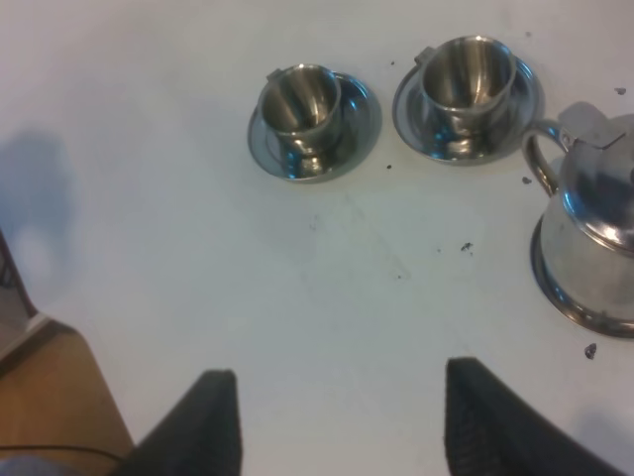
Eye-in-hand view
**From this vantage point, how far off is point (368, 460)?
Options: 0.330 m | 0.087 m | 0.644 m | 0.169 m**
0.330 m

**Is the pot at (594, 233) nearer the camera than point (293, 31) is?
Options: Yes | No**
Yes

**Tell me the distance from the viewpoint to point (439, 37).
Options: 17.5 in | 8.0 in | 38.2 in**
17.5 in

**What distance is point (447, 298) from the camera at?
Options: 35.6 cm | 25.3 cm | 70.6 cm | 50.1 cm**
35.6 cm

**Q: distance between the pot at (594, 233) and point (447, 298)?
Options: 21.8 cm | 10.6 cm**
10.6 cm

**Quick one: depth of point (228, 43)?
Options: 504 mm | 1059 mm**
504 mm

